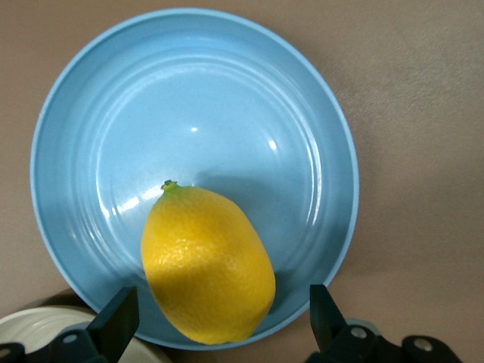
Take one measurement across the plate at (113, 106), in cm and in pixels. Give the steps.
Actual size ≈ 19.4 cm
Opposite edges: (30, 179), (358, 179)
Size in pixels = 358 - 30 = 328 px
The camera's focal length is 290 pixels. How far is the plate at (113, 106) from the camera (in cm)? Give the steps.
Distance = focal length × actual size / size in pixels = 290 × 19.4 / 328 = 17.2 cm
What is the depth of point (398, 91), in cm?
16.7
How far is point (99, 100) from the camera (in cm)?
18.5
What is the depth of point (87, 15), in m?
0.195
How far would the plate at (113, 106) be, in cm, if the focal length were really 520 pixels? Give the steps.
Distance = focal length × actual size / size in pixels = 520 × 19.4 / 328 = 30.8 cm
